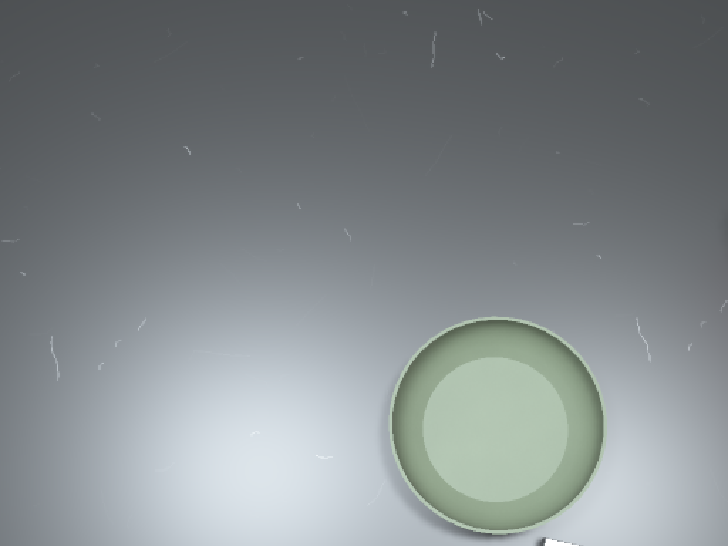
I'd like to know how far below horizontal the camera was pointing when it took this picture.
about 71°
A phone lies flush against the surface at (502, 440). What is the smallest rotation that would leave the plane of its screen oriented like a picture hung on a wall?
about 90°
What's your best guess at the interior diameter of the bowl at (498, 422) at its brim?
about 8.8 centimetres
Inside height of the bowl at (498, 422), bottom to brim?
about 1.8 centimetres
